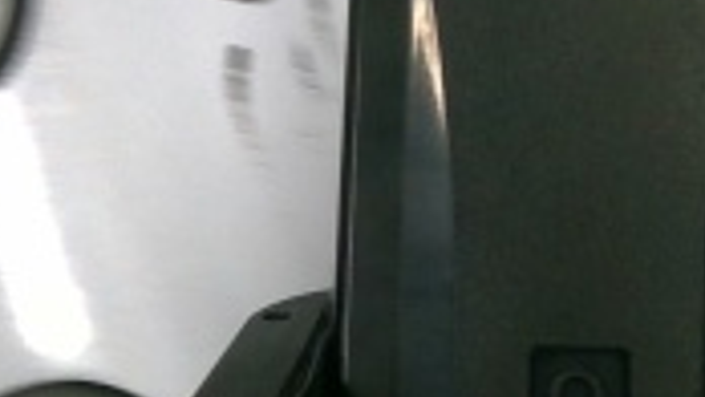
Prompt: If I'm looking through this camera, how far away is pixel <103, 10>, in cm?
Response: 12.7 cm

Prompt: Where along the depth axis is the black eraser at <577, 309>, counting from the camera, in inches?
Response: 2.9 in

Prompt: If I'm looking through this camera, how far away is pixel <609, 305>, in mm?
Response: 74 mm

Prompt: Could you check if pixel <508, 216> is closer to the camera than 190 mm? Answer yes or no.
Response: yes

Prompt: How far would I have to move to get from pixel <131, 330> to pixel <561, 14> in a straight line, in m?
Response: 0.068 m

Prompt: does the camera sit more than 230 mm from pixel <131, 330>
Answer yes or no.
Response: no

